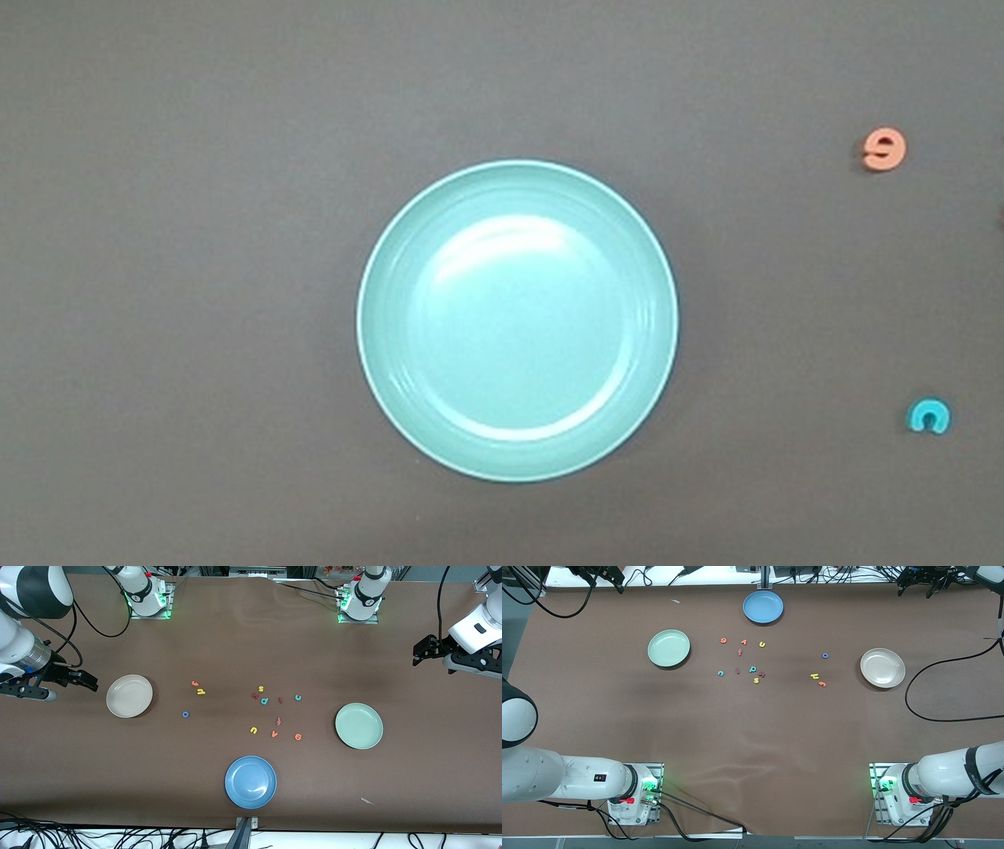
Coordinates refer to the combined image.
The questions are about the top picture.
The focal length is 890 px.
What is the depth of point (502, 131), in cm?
55.6
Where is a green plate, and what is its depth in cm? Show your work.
Position in the image: (517, 319)
Opposite edges: (518, 161), (518, 483)
Size in pixels = 483 - 161 = 322 px
Real size: about 19.8 cm
Depth = focal length * real size / size in pixels = 890 * 19.8 / 322 = 54.7 cm
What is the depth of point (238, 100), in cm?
55.5
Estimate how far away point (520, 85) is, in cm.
55.3
